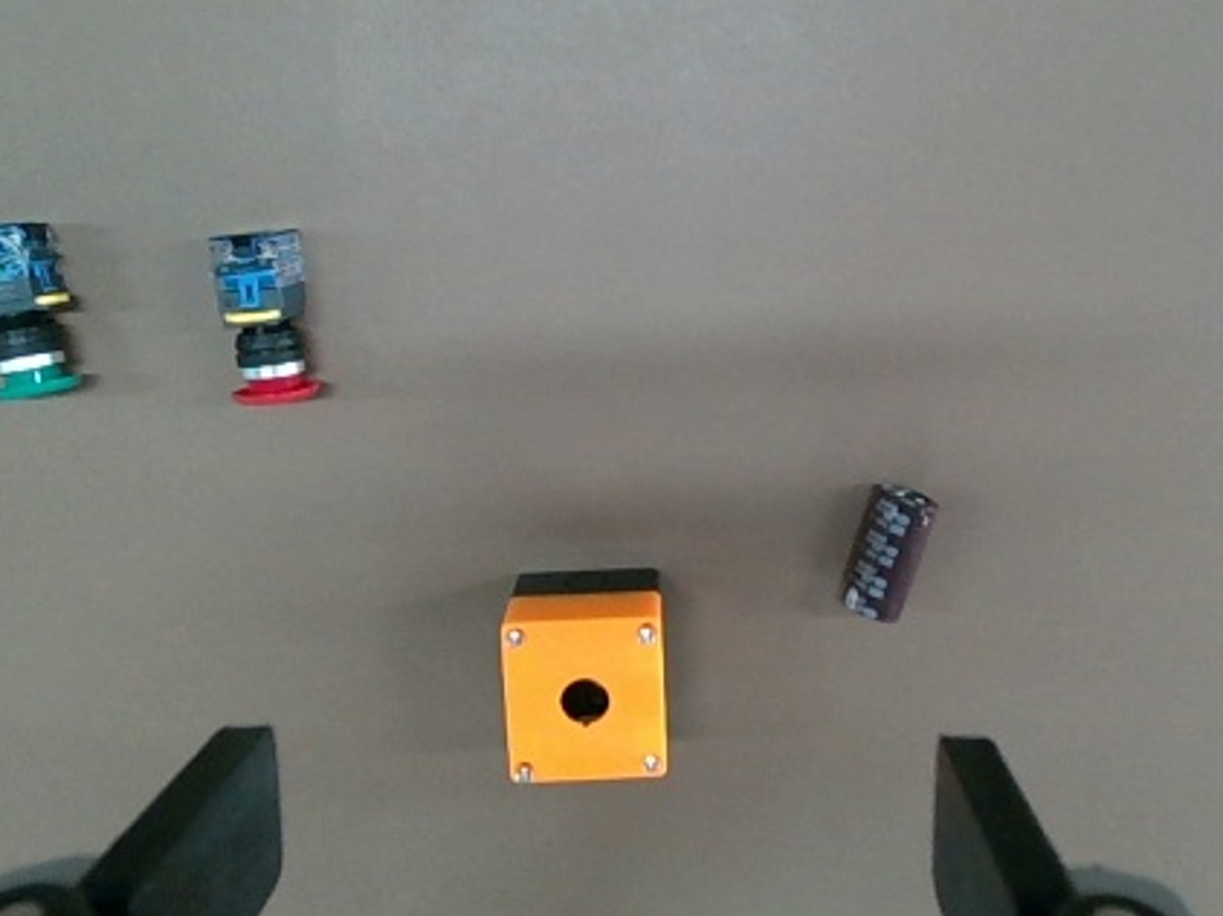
is the orange box at pixel x=583, y=676 less than 0.13 m across yes
To get to the red button, must the orange box at pixel x=583, y=676 move right or left in the picture? left
If you start at the red button and move toward the orange box at pixel x=583, y=676 in the picture, do you go down or up? down
